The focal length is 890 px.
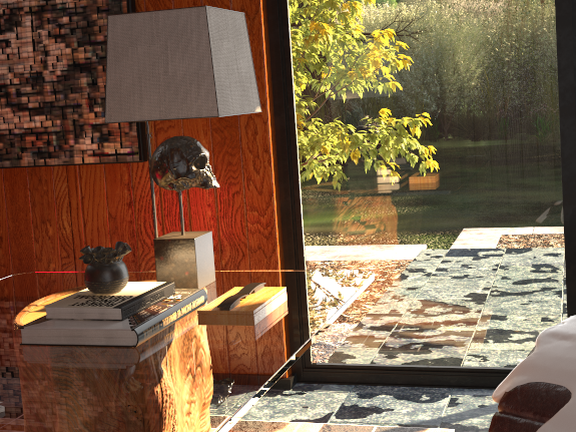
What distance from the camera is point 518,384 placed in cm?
199

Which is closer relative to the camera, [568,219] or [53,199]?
[568,219]

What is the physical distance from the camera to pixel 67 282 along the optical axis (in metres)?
2.62

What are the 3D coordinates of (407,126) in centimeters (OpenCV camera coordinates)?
(44, -33, 328)

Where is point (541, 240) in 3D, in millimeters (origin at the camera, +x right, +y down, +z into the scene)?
(916, 87, 3190)

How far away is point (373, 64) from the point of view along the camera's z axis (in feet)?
10.8

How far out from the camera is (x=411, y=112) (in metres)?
3.26

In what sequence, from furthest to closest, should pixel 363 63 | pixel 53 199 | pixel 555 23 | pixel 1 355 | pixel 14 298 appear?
pixel 53 199 → pixel 363 63 → pixel 555 23 → pixel 14 298 → pixel 1 355

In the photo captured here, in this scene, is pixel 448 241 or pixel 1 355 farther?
pixel 448 241

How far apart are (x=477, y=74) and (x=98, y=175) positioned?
155cm

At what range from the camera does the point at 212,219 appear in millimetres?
3484

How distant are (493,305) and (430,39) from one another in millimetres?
1005

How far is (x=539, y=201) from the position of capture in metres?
3.17

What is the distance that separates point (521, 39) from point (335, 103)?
723 mm

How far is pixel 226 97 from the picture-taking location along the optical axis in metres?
2.25

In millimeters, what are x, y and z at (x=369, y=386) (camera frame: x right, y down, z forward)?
(313, 653, 3445)

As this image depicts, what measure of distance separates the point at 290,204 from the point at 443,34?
0.87 m

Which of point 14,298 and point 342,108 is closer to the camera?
point 14,298

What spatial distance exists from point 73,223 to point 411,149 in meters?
1.42

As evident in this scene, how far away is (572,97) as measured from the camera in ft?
10.1

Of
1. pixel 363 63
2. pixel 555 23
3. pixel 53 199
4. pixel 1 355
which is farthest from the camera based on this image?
pixel 53 199

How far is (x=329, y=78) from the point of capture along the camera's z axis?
3339 mm

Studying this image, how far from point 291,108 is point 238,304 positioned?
1.49 meters
